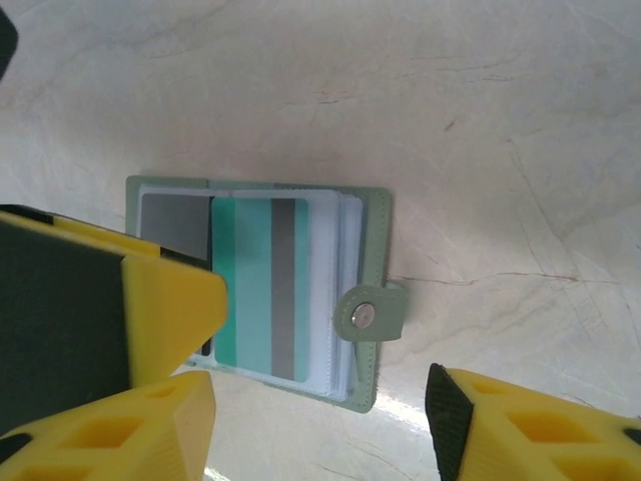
remaining stroke from the fingertips to the teal card seen at (x=261, y=286) (centimeters): 9.5
forward gap from the gripper tips along the approach axis to the dark grey card seen at (x=171, y=220) (centimeters): 13.3
the teal card seen at (x=261, y=286) left or right of hand: left
